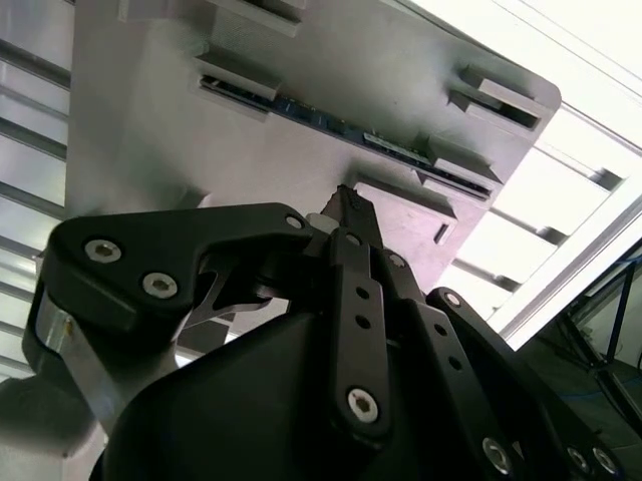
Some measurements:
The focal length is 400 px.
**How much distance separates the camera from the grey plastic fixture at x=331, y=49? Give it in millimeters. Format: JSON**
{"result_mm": 174}

